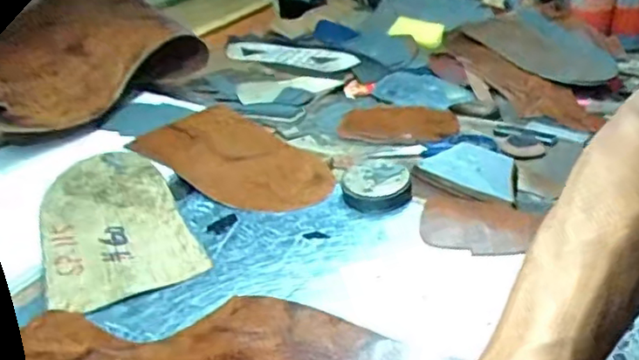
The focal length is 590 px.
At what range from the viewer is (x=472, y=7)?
1.198m

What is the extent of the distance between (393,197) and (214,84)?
0.507m

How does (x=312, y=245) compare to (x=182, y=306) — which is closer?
(x=182, y=306)

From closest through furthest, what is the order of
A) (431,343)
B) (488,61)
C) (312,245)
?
(431,343), (312,245), (488,61)

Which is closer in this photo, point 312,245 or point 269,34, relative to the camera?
point 312,245

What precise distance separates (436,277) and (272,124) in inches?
16.86

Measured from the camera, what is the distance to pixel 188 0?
49.54 inches

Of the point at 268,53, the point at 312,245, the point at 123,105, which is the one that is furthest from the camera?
the point at 268,53

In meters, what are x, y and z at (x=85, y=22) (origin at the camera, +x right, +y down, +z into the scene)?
(-0.342, -0.231, 0.870)

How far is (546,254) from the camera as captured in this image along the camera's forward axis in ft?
1.075

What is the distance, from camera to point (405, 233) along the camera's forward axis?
60.8 cm

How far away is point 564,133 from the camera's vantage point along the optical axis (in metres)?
0.794

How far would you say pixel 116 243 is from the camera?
2.018 feet

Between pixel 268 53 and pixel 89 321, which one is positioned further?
pixel 268 53

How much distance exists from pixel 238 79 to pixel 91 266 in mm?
530

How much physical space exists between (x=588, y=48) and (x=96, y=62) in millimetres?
828

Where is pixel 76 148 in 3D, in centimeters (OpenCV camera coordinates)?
(-32.2, -4.1, 78.6)

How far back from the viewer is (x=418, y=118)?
874 mm

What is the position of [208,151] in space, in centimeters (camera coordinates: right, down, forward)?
(-14.1, -3.6, 75.4)

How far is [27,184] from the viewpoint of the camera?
75.1cm

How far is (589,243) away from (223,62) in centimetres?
89.8

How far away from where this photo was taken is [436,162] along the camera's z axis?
0.723 m

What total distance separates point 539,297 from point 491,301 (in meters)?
0.198
